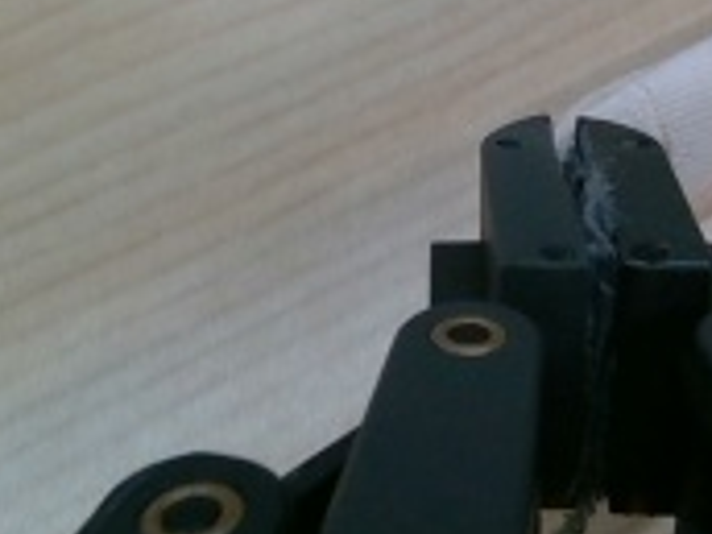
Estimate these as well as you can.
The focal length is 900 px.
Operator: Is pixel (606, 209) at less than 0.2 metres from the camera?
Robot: Yes.
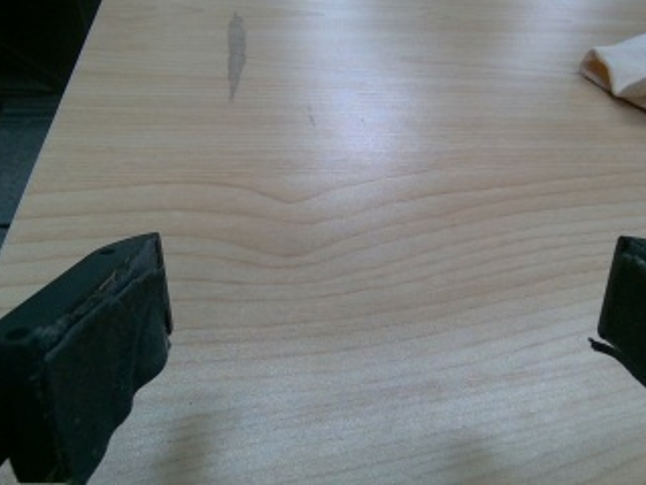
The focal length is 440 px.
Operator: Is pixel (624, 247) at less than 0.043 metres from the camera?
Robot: No.
